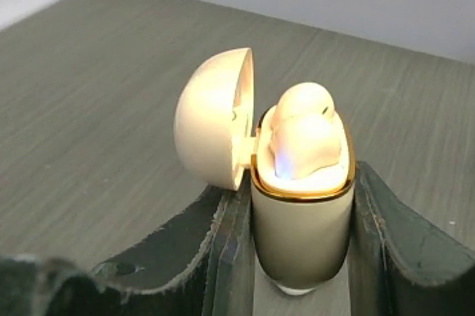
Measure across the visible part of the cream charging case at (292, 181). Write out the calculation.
Real size: about 5.0 cm
Endpoints: (203, 64), (346, 251)
Size in the image = sqrt((346 - 203)^2 + (251 - 64)^2) = 235 px
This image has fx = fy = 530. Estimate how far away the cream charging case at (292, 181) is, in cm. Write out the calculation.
Depth = focal length * real size / size in the image = 530 * 5.0 / 235 = 11.3 cm
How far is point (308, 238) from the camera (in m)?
0.106
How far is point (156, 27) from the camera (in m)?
0.775
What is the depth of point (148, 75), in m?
0.664
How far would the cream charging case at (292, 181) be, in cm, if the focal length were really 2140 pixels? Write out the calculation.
Depth = focal length * real size / size in the image = 2140 * 5.0 / 235 = 45.5 cm
